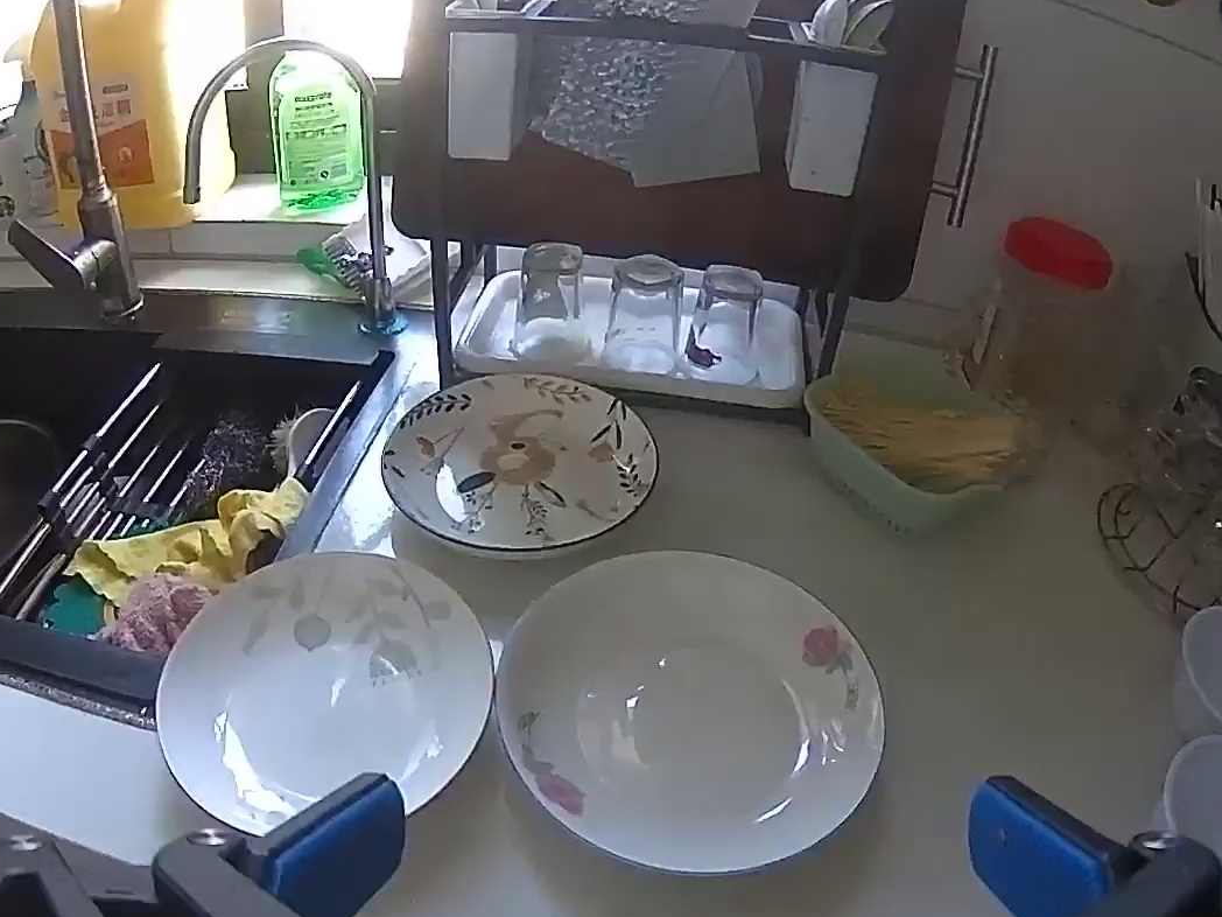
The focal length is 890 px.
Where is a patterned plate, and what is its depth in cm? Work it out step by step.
Location: (519, 464)
Edge pixels: (383, 443), (653, 482)
Apparent size = √((653 − 383)² + (482 − 443)²) = 273 px
True size ≈ 18.5 cm
Distance = focal length × true size / apparent size = 890 × 18.5 / 273 = 60.3 cm
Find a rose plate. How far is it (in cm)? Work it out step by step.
Location: (692, 709)
Edge pixels: (494, 712), (883, 712)
Apparent size = 883 − 494 = 389 px
True size ≈ 20.2 cm
Distance = focal length × true size / apparent size = 890 × 20.2 / 389 = 46.2 cm
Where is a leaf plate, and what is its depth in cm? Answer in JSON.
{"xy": [327, 692], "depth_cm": 45.5}
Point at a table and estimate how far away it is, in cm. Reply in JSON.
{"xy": [983, 618], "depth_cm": 55.9}
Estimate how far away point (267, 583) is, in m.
0.47
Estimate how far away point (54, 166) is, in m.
0.65
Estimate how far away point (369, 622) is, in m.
0.48
